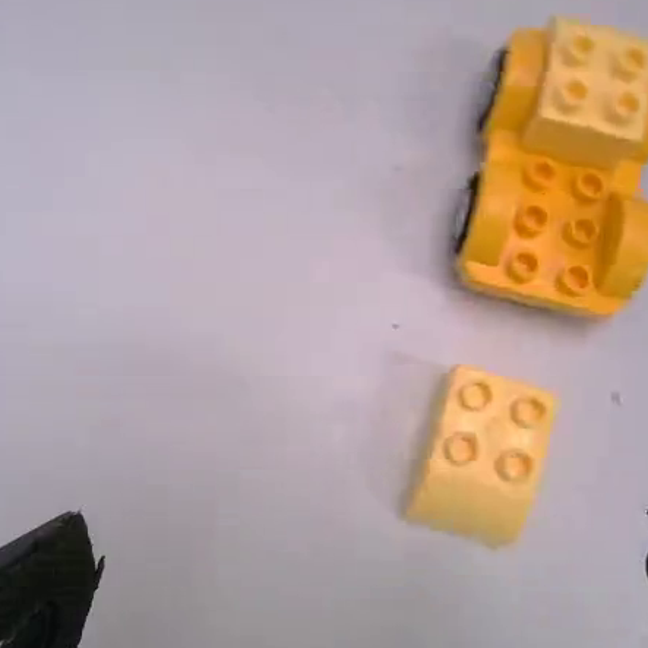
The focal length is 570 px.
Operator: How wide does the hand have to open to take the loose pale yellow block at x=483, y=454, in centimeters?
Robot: My estimate is 3.4cm.
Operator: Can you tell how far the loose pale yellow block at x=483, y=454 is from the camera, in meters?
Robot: The camera is 0.164m from the loose pale yellow block at x=483, y=454.
